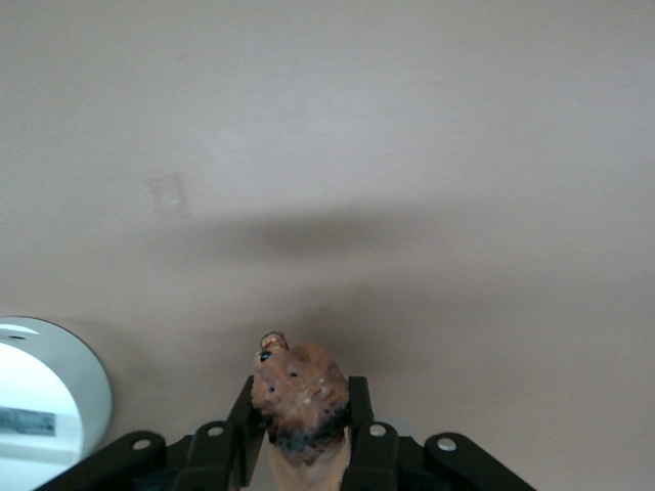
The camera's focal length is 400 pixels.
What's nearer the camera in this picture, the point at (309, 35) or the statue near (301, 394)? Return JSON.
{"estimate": "statue near (301, 394)"}
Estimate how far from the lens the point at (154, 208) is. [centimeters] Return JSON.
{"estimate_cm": 26}
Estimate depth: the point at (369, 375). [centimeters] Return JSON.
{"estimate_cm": 29}
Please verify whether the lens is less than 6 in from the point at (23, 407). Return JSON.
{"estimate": false}
